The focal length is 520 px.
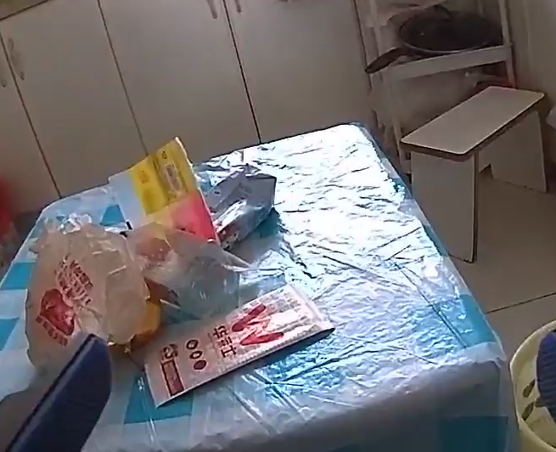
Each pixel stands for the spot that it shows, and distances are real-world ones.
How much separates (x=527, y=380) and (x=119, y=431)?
46.0cm

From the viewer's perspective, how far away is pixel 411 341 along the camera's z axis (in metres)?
0.359

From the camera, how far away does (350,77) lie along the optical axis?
151.9 centimetres

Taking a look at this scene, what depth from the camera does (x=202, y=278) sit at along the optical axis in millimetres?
451

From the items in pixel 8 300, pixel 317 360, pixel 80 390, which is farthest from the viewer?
pixel 8 300

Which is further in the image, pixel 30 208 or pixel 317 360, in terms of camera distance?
pixel 30 208

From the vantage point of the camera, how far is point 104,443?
346 mm

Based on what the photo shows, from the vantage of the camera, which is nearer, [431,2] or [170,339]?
[170,339]

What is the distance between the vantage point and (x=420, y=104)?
1.348 meters

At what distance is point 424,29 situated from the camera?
1.299 metres

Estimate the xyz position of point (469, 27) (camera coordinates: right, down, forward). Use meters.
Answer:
(0.513, -0.534, 1.271)

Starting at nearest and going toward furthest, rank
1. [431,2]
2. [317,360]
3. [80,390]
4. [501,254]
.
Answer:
[80,390] → [317,360] → [501,254] → [431,2]

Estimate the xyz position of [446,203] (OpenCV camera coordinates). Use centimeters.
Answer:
(35.4, -4.5, 106.0)

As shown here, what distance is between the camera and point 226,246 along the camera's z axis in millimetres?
529

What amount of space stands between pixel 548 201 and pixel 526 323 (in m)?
0.432

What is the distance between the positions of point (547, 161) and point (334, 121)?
67.3cm

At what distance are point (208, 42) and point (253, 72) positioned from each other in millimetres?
163

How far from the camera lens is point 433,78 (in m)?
1.303

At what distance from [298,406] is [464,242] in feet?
2.723

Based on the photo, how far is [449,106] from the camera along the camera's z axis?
4.376 feet

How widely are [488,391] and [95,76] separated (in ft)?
4.961

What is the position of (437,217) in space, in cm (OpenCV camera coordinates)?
(34.6, -1.6, 110.1)

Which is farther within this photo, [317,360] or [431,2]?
[431,2]
